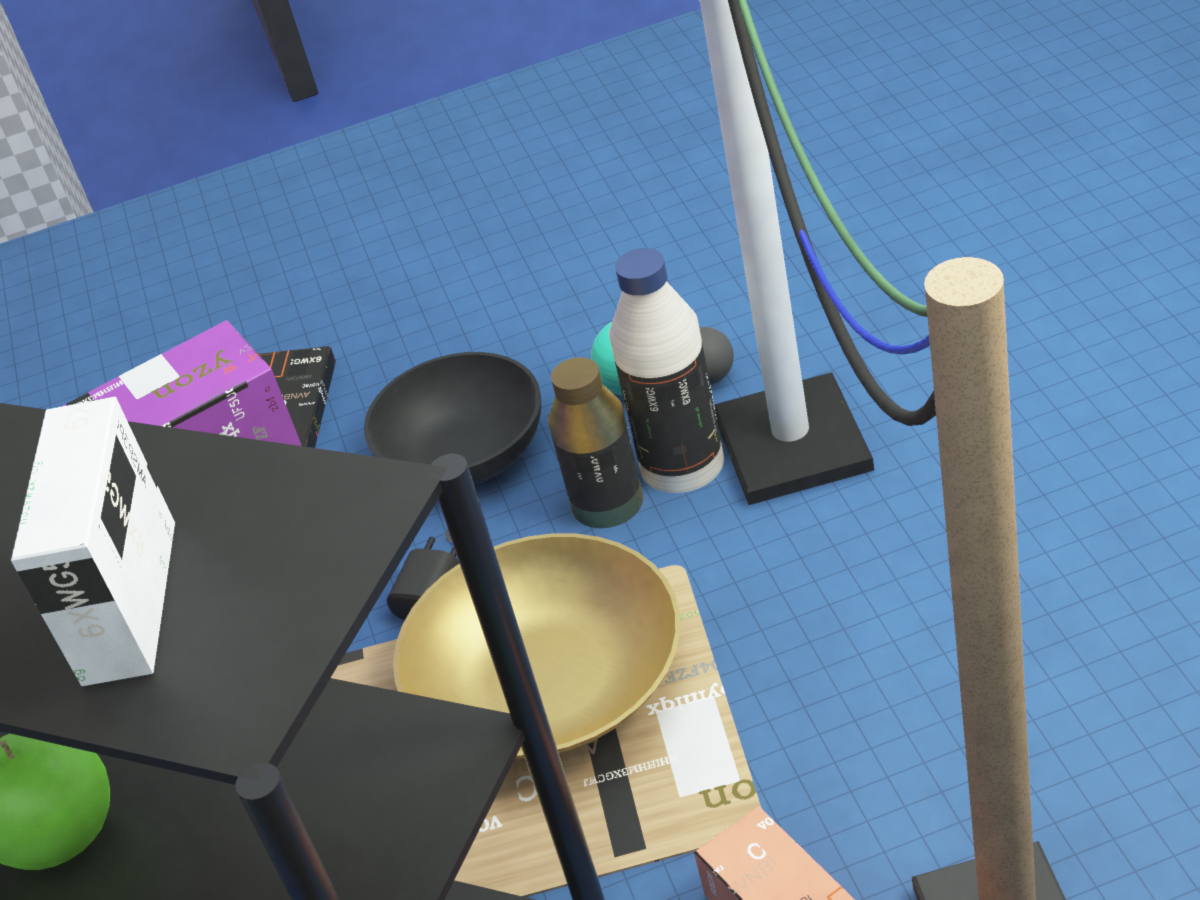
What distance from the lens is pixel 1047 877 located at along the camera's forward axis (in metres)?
0.96

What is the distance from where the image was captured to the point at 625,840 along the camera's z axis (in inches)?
40.91

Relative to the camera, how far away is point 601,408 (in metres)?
1.17

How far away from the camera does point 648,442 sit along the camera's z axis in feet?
3.98

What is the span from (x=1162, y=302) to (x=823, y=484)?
0.28 m

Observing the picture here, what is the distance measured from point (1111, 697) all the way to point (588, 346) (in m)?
0.47

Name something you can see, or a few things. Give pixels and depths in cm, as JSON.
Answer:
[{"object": "bowl", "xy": [457, 412], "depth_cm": 132.5}]

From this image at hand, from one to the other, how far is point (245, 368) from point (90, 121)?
2.34 meters

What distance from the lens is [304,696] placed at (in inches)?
27.86

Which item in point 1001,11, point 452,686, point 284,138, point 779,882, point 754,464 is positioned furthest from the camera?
point 284,138

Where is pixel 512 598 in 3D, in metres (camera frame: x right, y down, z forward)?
(-0.054, 0.091, 1.172)

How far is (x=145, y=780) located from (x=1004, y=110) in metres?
0.89

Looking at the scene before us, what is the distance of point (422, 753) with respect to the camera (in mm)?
891

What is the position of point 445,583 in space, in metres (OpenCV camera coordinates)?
(-0.094, 0.081, 1.161)

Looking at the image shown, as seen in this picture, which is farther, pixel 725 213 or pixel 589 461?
pixel 725 213

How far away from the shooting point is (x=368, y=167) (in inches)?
62.69

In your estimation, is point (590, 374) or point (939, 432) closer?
point (939, 432)

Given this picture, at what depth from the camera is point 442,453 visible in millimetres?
1301
